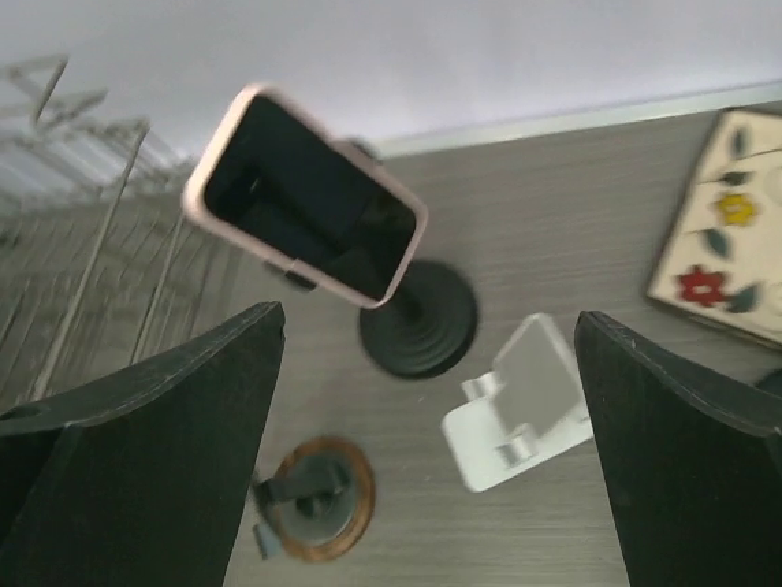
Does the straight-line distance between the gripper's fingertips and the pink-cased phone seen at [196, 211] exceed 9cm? Yes.
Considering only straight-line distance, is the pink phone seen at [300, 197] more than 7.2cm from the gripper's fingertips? Yes.
